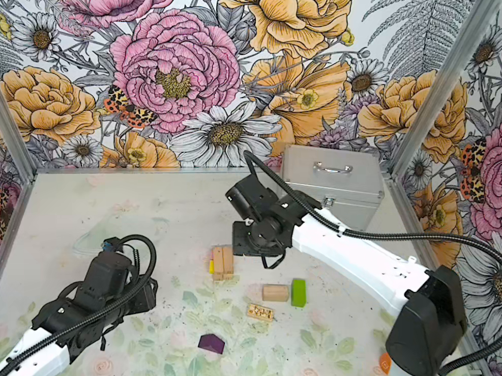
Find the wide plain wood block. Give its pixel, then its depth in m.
(271, 292), 0.935 m
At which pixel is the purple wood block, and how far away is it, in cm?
(214, 344), 87.7 cm
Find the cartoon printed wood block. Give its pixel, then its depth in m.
(261, 313), 0.917 m
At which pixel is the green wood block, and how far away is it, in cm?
(299, 288), 94.5 cm
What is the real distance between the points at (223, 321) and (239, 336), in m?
0.051
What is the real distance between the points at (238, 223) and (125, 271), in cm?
25.9
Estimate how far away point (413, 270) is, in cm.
49.6
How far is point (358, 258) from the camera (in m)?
0.515
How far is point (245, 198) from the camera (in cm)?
67.7
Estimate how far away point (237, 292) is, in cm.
97.6
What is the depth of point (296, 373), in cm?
84.4
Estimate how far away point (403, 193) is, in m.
1.249
